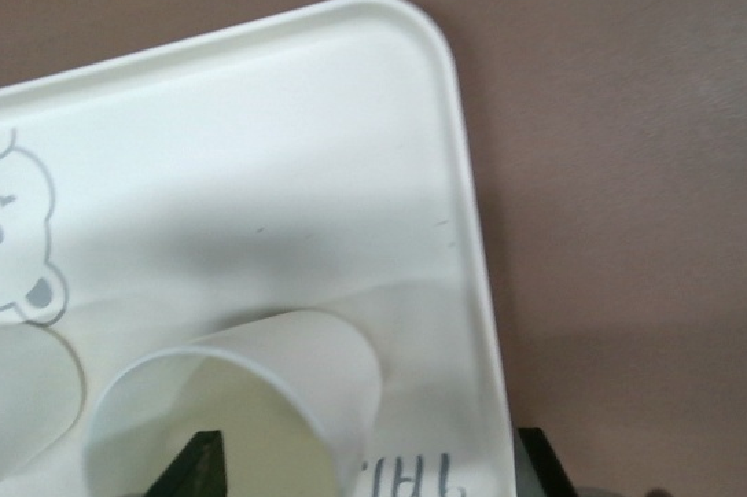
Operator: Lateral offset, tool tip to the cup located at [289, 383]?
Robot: Left 0.8 in.
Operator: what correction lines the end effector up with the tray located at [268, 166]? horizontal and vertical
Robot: Left 1.7 in and up 3.4 in.
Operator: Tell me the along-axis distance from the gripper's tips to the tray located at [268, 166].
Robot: 2.2 in.
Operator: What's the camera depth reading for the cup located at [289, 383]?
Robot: 5.4 in.
